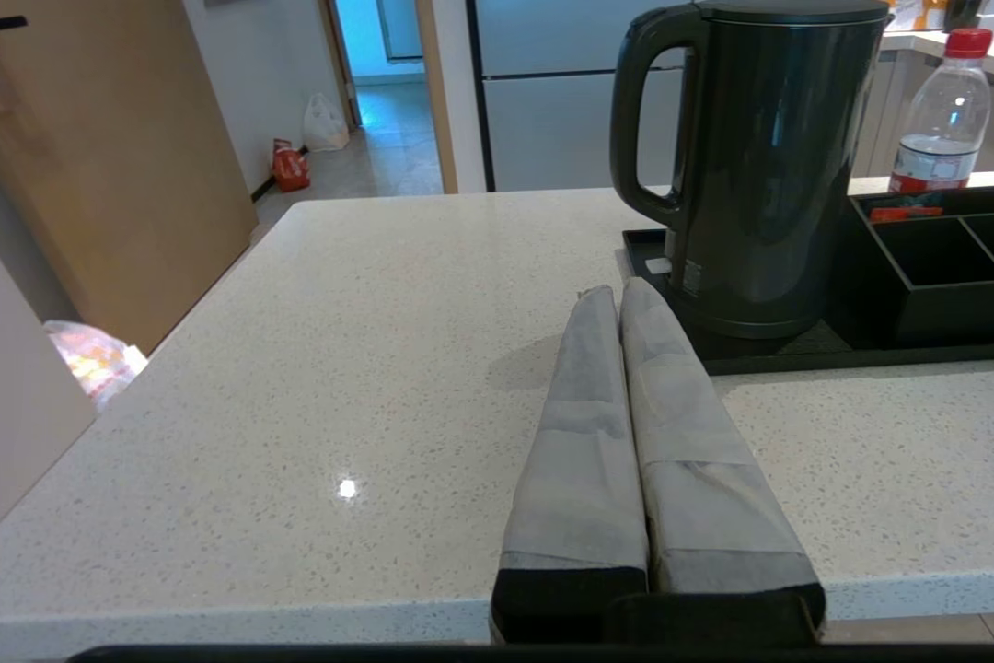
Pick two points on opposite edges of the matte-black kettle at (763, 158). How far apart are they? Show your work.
Actual span ≈ 18.2 cm
Edge pixels: (611, 125), (848, 177)
Span in the image = sqrt((848 - 611)^2 + (177 - 125)^2) = 243 px
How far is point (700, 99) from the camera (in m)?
0.436
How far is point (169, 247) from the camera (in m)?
2.261
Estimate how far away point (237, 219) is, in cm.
283.8
